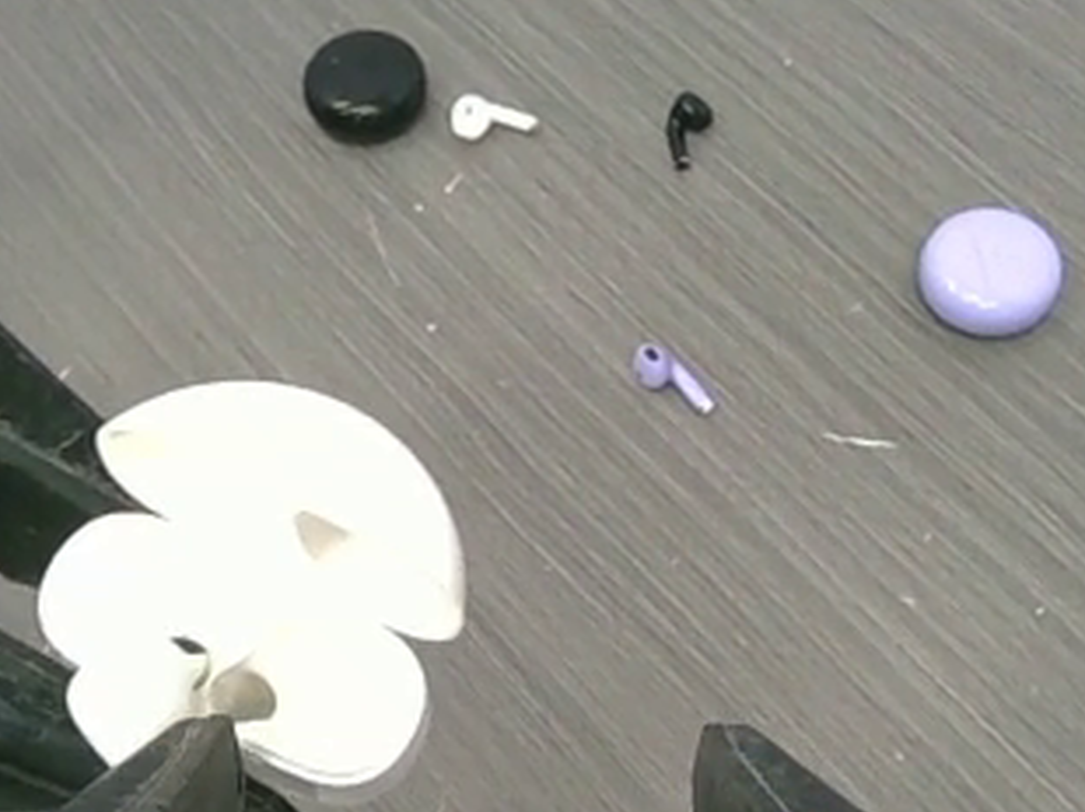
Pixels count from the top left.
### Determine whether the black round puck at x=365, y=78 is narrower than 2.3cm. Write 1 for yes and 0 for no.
0

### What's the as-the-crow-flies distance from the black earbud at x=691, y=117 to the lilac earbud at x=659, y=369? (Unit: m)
Just about 0.119m.

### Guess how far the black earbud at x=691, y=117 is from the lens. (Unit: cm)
The depth is 53.3cm.

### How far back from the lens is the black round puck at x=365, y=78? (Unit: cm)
53.5cm from the camera.

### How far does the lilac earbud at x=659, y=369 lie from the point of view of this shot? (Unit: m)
Close to 0.483m.

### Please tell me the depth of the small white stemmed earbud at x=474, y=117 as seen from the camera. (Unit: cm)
That's 54.0cm.

